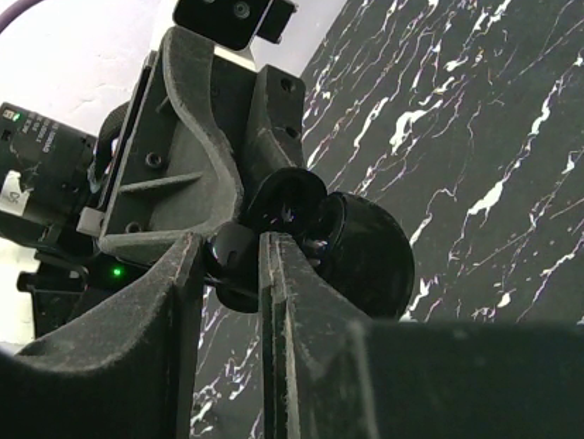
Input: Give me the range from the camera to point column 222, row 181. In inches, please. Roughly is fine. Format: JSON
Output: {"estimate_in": 7}
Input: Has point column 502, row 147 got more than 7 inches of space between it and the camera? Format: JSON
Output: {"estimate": true}
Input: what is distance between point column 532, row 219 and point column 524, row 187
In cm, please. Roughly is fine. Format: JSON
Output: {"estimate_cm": 2}
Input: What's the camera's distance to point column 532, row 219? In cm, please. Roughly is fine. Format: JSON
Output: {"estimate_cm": 32}
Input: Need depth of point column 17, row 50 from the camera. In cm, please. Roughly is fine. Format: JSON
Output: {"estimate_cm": 61}
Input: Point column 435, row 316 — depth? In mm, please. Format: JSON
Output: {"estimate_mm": 353}
